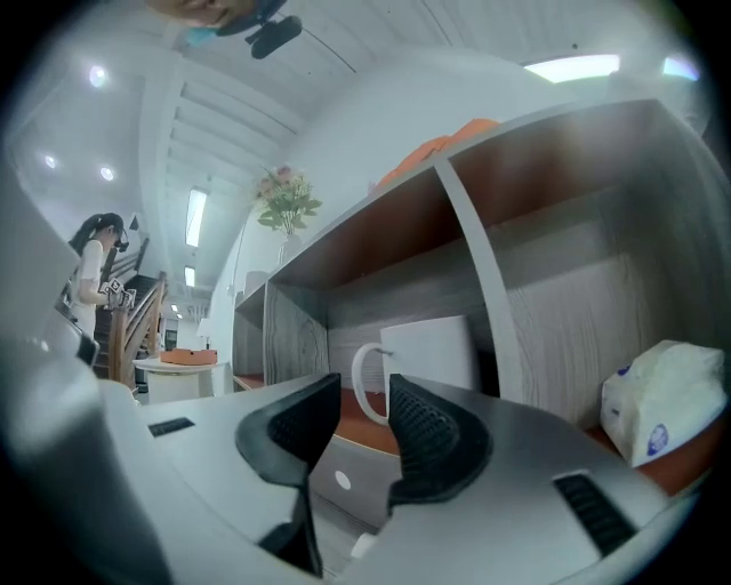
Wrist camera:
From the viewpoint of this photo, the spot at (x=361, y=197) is 37.0 cm away.
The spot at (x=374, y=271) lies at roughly 29.7 cm from the camera.
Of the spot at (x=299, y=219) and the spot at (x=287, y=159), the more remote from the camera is the spot at (x=287, y=159).
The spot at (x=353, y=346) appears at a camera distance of 30.5 cm.
